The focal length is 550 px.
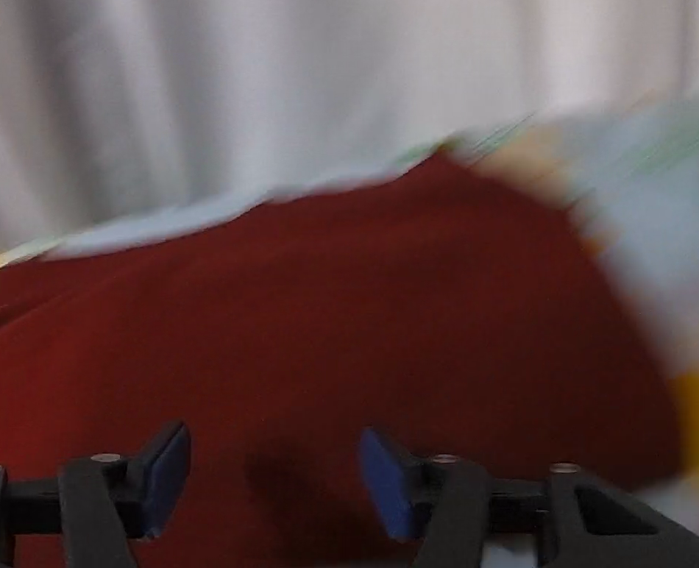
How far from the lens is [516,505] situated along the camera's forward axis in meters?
0.084

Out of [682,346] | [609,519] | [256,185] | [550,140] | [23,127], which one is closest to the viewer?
[609,519]

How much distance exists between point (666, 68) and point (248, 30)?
0.356 metres

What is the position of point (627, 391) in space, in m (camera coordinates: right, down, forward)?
(0.097, 0.036, 0.170)

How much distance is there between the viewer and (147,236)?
0.332 m

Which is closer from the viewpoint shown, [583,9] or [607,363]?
[607,363]

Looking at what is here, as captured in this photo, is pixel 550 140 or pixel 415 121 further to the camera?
pixel 415 121

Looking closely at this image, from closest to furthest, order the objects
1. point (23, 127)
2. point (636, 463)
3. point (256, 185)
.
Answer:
1. point (636, 463)
2. point (23, 127)
3. point (256, 185)

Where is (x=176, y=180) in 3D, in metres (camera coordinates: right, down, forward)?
(-0.142, -0.087, 0.435)

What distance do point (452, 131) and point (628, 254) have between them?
245 mm

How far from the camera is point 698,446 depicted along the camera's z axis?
0.144 m

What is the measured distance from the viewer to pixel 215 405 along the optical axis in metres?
0.181

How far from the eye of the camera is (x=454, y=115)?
43.1cm

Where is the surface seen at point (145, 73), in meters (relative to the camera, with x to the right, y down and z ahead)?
(-0.150, -0.162, 0.373)

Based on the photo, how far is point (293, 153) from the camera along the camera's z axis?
1.431 feet

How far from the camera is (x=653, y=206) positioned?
0.247 meters

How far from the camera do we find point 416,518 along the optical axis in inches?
3.50

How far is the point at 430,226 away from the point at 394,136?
21.7 centimetres

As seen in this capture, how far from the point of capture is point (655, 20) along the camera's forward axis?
1.221ft

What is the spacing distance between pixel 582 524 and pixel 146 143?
0.421 m

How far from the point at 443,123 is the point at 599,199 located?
20.3cm

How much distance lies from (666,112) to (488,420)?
26.6 centimetres

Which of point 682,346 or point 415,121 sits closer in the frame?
point 682,346
